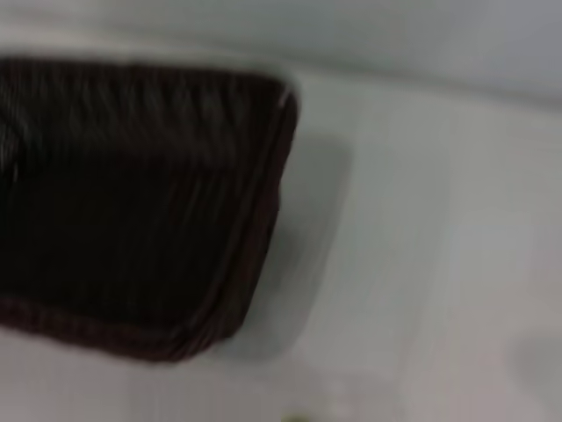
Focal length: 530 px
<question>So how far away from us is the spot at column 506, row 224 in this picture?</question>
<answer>Around 14.7 inches</answer>
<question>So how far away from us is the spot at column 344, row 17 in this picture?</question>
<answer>Around 17.5 inches</answer>
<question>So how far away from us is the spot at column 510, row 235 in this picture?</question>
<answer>Around 14.5 inches</answer>
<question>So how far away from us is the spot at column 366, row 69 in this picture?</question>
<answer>Around 19.0 inches</answer>
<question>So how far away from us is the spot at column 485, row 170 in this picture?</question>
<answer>Around 15.8 inches</answer>
